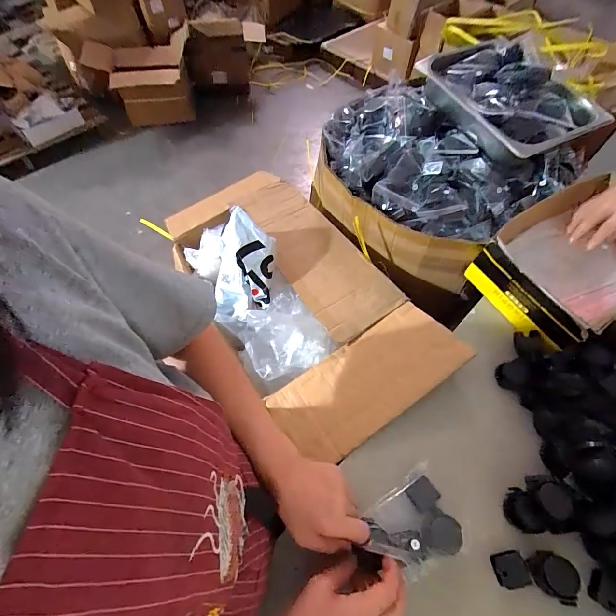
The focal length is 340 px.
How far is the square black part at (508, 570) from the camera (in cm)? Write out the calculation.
Endpoints: (505, 551), (517, 589)
Real span ≈ 5.0 cm
Span in the image = √((517 - 505)² + (589 - 551)²) = 40 px
Distance = focal length × real span / span in the image = 340 × 5.0 / 40 = 42.5 cm
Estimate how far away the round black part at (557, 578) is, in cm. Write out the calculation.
Endpoints: (527, 559), (579, 592)
Real span ≈ 7.3 cm
Span in the image = √((579 - 527)² + (592 - 559)²) = 62 px
Distance = focal length × real span / span in the image = 340 × 7.3 / 62 = 40.0 cm
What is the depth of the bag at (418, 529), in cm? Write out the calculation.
Endpoints: (362, 548), (440, 499)
Real span ≈ 11.5 cm
Span in the image = √((440 - 362)² + (548 - 499)²) = 92 px
Distance = focal length × real span / span in the image = 340 × 11.5 / 92 = 42.5 cm
